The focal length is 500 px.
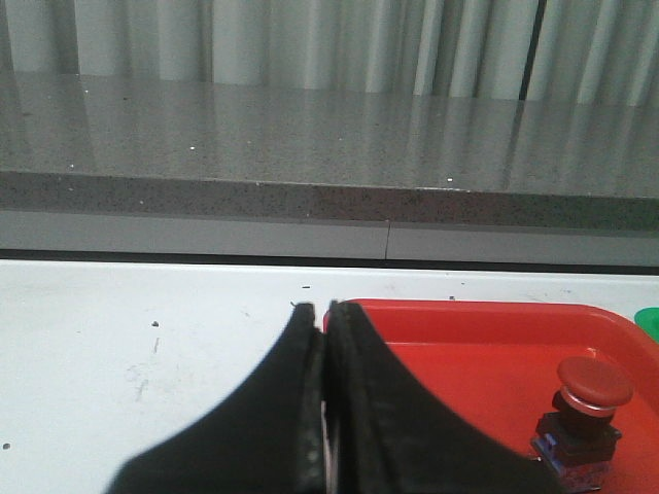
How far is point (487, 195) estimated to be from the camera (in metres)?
0.521

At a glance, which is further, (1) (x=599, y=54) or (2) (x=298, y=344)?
(1) (x=599, y=54)

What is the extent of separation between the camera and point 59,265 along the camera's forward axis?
52.0cm

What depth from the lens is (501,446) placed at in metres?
0.065

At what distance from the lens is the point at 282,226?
20.99 inches

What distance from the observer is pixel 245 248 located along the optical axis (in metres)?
0.545

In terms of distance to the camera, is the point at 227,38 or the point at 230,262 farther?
the point at 227,38

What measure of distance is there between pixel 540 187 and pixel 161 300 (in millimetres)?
401

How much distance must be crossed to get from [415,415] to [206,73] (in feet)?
3.705

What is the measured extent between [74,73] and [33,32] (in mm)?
103

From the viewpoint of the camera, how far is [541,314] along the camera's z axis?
1.419 ft

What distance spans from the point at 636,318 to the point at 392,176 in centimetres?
26.0

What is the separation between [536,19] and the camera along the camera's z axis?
108.9 cm

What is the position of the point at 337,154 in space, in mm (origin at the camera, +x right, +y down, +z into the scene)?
(8, -85, 617)

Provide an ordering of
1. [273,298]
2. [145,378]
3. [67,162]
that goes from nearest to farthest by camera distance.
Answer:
[145,378], [273,298], [67,162]

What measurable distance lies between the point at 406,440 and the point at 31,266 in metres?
0.547

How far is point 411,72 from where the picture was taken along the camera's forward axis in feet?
3.667

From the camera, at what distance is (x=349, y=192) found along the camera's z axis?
1.684 feet

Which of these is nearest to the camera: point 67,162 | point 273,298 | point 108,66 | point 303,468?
point 303,468

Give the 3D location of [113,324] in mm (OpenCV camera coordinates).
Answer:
(-183, 85, 430)

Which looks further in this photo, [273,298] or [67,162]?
[67,162]

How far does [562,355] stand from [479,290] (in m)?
0.114

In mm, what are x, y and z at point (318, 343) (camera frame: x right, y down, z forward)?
(-3, 26, 110)
